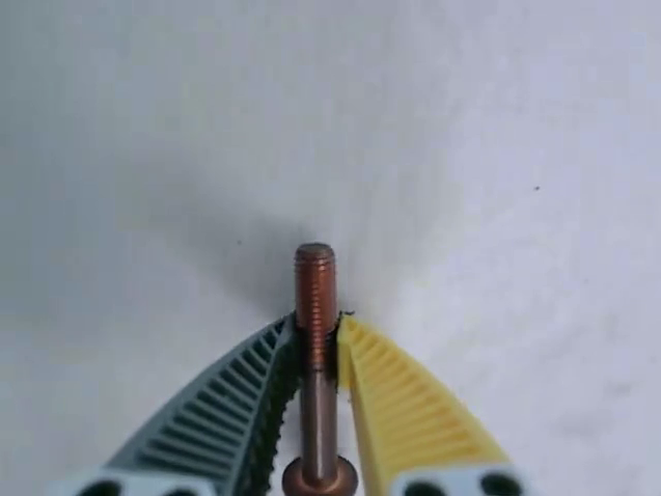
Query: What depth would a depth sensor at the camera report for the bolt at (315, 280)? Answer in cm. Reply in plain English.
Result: Somewhere near 11.1 cm.
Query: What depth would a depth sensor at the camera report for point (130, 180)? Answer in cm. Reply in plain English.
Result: Somewhere near 11.6 cm.
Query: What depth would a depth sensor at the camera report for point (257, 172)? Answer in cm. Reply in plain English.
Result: Somewhere near 11.5 cm.
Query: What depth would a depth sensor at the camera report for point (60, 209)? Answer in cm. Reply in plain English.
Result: Somewhere near 11.8 cm.
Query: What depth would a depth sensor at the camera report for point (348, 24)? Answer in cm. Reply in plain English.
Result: Somewhere near 10.6 cm.
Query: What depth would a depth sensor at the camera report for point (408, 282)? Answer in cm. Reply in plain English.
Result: Somewhere near 12.5 cm.
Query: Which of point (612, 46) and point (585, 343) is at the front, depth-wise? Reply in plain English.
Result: Going with point (612, 46).
